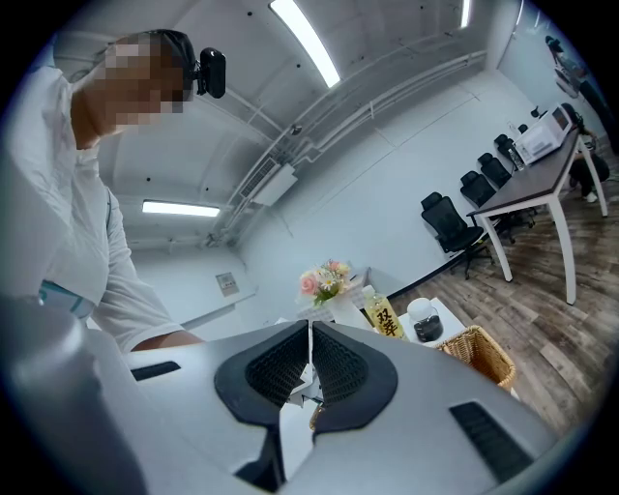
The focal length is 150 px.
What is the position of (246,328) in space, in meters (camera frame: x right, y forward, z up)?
(-1.418, 2.827, -1.783)

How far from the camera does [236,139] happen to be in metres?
1.594

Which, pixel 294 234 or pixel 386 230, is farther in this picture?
pixel 294 234

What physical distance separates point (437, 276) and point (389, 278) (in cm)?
78.7

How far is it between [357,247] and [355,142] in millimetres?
1912

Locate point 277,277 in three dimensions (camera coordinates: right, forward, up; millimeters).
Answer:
(-757, 3217, -694)

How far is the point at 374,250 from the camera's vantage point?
230.8 centimetres

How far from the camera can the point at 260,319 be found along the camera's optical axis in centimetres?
322.5

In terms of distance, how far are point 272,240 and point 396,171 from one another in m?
2.753

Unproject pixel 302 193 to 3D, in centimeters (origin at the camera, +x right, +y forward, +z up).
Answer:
(-16.7, 279.9, 106.2)

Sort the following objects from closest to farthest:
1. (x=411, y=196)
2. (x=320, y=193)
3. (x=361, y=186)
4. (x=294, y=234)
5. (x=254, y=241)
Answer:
(x=411, y=196), (x=361, y=186), (x=320, y=193), (x=294, y=234), (x=254, y=241)

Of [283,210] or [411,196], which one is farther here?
[283,210]

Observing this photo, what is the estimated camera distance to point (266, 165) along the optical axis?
81.74 inches

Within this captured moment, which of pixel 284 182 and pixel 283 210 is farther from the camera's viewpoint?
pixel 283 210

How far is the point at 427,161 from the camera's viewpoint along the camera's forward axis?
177.0 cm

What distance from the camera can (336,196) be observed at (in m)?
2.514

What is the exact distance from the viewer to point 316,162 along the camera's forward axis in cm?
260.9

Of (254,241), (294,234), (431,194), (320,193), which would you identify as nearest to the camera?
(431,194)

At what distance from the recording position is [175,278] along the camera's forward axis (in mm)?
2160

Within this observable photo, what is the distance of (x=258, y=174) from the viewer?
2153 millimetres

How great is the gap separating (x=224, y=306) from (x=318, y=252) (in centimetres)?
227.2

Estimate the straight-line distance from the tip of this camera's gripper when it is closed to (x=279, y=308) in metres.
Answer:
3.528

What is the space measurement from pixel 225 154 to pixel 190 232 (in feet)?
5.989

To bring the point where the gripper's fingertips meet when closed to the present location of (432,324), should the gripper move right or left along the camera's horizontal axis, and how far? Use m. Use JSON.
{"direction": "right", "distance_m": 0.298}

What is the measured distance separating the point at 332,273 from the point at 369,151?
2704 millimetres

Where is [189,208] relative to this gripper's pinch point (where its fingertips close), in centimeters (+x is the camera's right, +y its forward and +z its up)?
(-171.6, 158.1, 60.6)

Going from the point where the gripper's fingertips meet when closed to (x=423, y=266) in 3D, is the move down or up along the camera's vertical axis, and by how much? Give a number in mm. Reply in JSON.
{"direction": "down", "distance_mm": 251}
